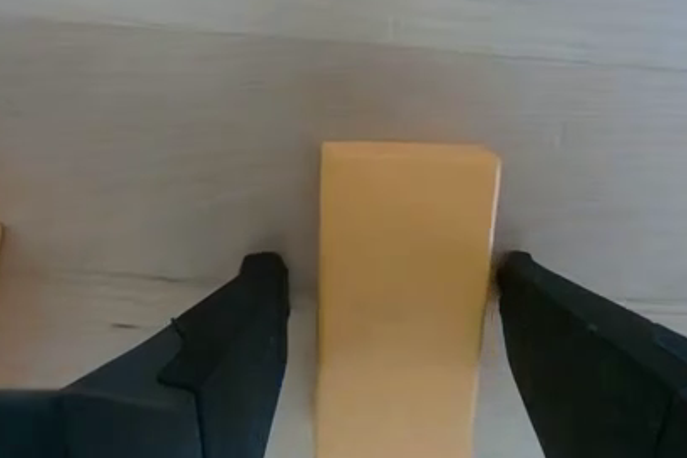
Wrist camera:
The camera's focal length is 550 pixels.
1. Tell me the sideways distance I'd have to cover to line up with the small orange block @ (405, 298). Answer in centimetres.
0.2 centimetres to the right.
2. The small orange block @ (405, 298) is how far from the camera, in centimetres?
9.3 centimetres.
